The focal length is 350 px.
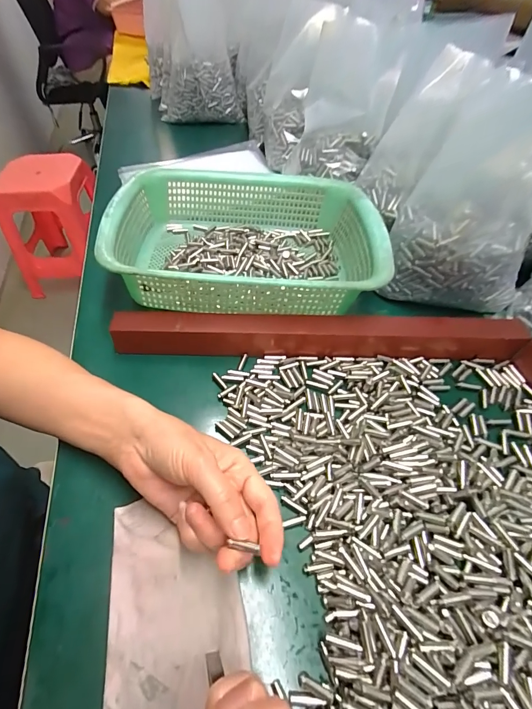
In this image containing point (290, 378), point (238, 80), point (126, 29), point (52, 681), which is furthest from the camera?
point (126, 29)

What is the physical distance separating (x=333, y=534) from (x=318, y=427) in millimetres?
86

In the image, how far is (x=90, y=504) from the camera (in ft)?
0.84

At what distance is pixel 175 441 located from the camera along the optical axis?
0.23m

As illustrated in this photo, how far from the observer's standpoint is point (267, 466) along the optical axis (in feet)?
0.96

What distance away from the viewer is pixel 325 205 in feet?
1.55

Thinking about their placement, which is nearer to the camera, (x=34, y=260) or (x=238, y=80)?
(x=238, y=80)

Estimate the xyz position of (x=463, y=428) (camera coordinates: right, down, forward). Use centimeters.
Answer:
(16.5, 6.2, 33.6)

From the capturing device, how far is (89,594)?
226mm

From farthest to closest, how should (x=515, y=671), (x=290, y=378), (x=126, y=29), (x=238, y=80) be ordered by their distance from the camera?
(x=126, y=29)
(x=238, y=80)
(x=290, y=378)
(x=515, y=671)

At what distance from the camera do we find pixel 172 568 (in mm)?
241

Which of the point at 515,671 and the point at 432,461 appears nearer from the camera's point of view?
the point at 515,671

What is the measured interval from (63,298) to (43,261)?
166mm

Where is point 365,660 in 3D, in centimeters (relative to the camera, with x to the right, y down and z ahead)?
(5.3, 17.5, 21.9)

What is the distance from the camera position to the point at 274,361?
36.0 centimetres

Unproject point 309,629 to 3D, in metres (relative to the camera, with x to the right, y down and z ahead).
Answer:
(0.024, 0.175, 0.237)

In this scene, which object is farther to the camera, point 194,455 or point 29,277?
point 29,277

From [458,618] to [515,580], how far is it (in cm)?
5.4

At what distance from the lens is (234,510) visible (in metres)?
0.21

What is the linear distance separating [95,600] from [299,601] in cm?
13.6

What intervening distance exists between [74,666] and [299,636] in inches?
5.48

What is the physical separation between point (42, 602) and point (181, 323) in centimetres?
23.8

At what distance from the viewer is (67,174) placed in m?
1.21
